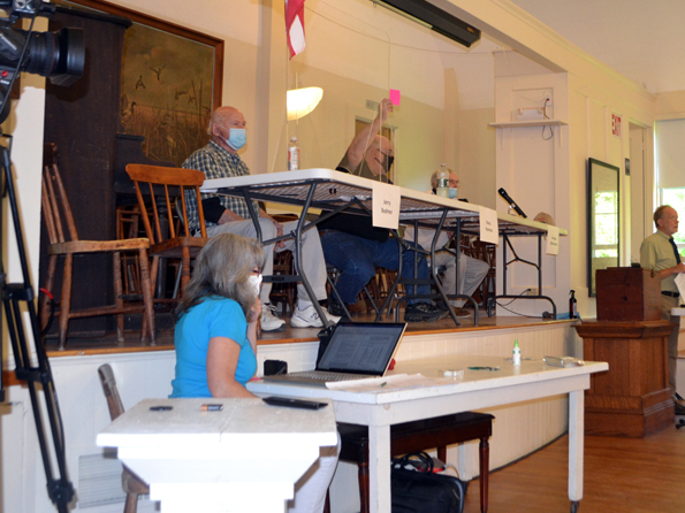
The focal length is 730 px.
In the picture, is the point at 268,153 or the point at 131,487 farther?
the point at 268,153

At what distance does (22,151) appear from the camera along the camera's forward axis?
2.22 meters

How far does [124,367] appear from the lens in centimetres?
242

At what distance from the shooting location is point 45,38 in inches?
61.7

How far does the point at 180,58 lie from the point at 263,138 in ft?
3.64

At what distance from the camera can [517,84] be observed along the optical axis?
6705mm

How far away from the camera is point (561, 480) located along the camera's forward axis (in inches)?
154

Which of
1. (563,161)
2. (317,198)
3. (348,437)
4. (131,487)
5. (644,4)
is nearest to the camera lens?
(131,487)

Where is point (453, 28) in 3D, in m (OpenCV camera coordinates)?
(0.85, -1.77, 5.66)

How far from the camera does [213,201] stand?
362cm

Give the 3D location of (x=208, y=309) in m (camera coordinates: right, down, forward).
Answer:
(-0.39, 0.16, 2.13)

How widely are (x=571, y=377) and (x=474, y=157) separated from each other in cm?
712

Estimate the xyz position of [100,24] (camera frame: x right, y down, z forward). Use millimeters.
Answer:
(-1092, -1047, 3272)

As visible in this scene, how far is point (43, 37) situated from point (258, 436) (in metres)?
1.01

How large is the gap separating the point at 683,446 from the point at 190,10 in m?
5.12

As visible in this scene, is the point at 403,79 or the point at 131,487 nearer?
the point at 131,487

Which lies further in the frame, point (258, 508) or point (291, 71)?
point (291, 71)

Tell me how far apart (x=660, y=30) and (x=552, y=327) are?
4.89 metres

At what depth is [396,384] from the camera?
2232mm

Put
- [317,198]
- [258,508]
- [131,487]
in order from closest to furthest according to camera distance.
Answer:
[258,508] → [131,487] → [317,198]

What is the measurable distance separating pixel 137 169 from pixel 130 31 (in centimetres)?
320

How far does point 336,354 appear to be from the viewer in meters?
2.60

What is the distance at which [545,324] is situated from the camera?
5.02 metres
